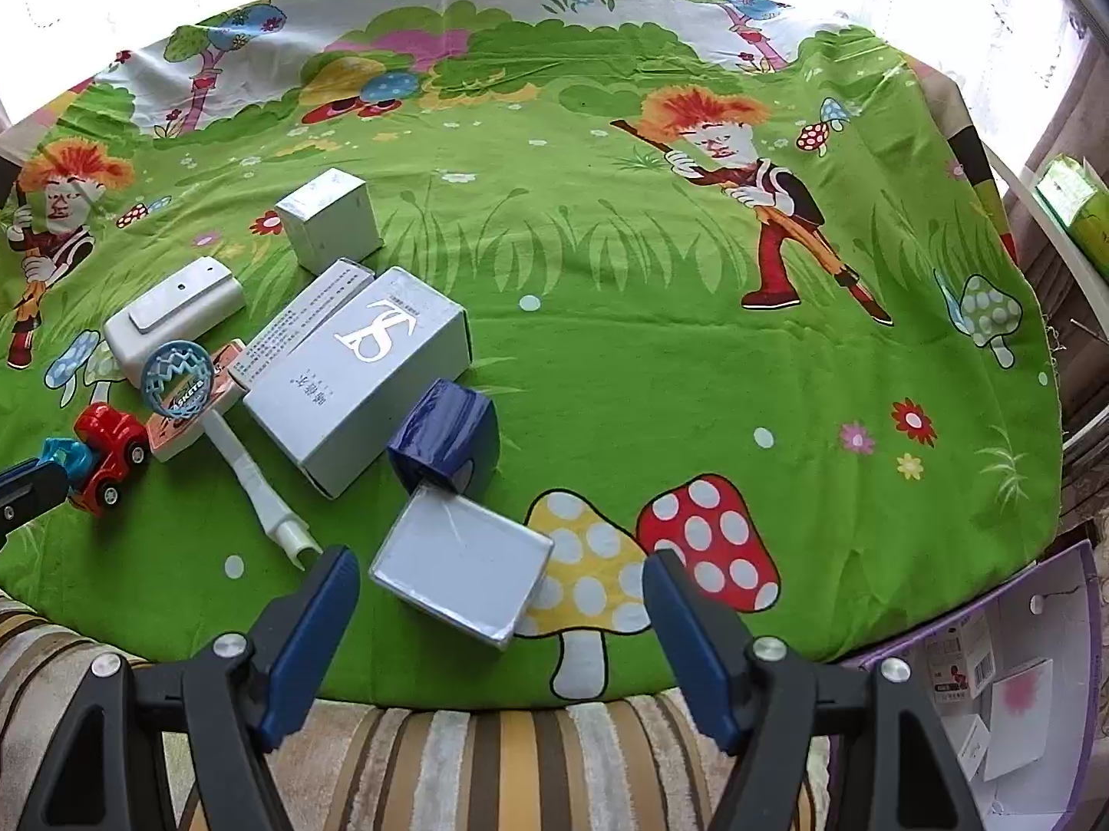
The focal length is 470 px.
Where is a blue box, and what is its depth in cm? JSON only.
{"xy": [445, 435], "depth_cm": 13.4}
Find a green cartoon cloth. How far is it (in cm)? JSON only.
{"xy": [612, 379], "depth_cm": 19.8}
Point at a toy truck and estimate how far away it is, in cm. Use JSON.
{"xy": [107, 451], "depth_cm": 16.5}
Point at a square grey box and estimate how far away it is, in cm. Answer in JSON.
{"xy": [457, 562], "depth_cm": 12.4}
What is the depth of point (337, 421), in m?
0.151
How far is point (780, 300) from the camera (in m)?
0.219
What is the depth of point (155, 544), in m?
0.166
